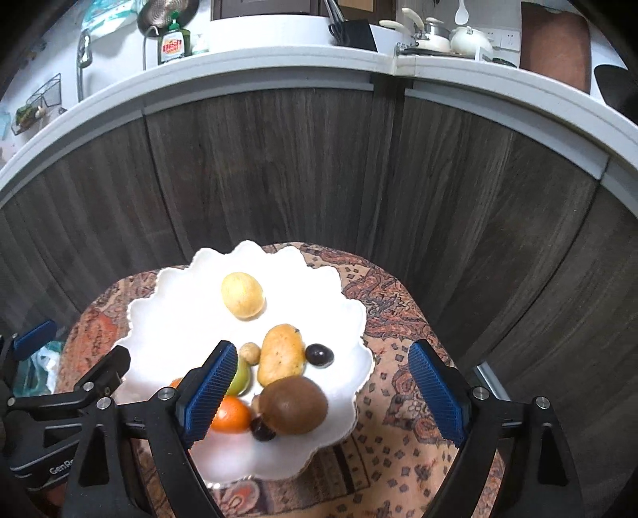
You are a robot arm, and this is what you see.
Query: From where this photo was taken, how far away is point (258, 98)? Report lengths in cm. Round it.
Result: 31 cm
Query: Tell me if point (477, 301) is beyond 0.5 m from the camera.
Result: no
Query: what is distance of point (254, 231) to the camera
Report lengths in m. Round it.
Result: 0.48 m
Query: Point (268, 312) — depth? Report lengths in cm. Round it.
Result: 31 cm
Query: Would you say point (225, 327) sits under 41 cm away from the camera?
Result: yes
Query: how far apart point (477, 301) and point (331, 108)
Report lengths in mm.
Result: 395 mm
